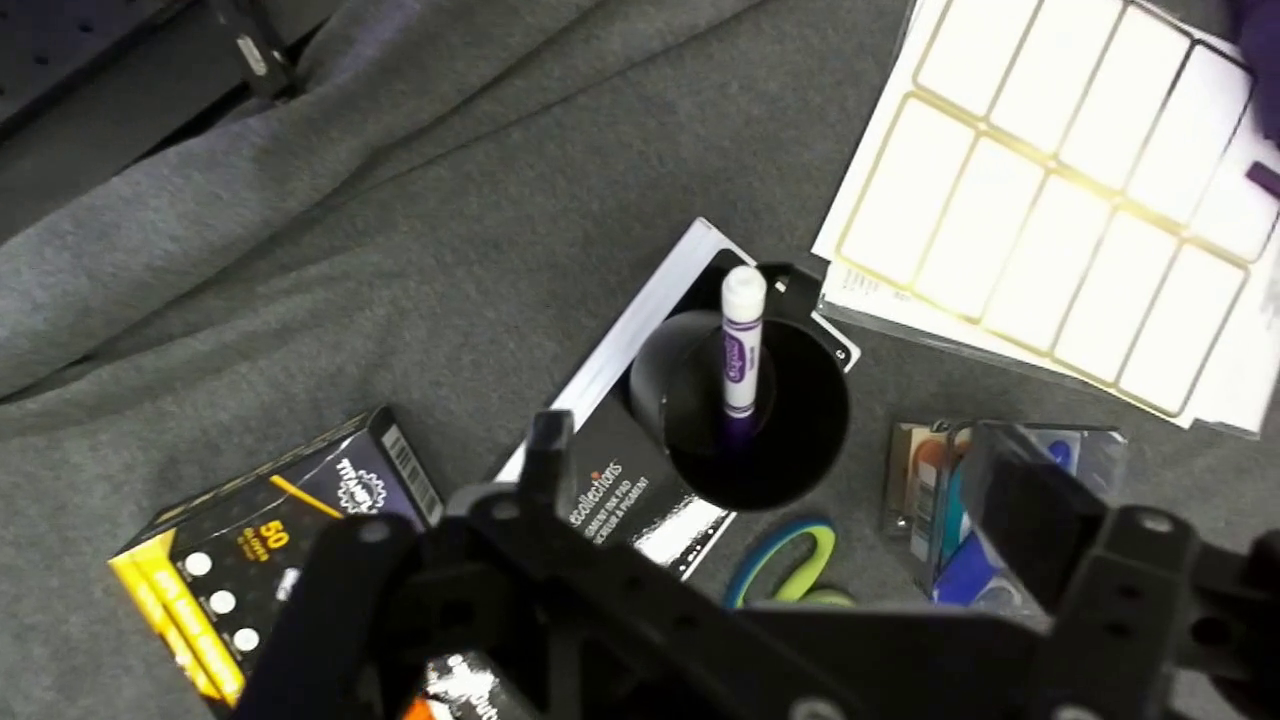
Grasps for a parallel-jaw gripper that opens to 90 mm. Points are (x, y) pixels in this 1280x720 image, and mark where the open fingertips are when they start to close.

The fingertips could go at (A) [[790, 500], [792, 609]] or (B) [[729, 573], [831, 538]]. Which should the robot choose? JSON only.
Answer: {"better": "A", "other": "slips"}

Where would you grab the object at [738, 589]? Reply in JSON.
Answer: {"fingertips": [[779, 608], [781, 502]]}

